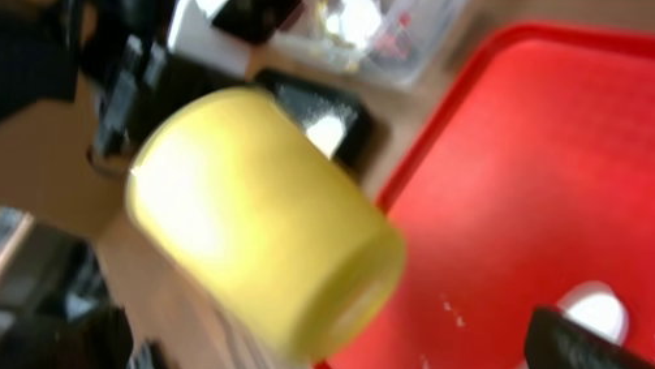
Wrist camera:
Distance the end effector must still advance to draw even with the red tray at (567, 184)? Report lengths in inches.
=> 9.3 in.
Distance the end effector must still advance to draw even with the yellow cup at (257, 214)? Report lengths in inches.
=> 1.6 in.
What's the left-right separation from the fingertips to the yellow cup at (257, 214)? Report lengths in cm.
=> Left by 2.1 cm.
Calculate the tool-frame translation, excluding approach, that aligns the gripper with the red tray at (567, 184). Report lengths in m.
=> Right by 0.196 m / down by 0.081 m.
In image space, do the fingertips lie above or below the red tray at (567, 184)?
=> Below.
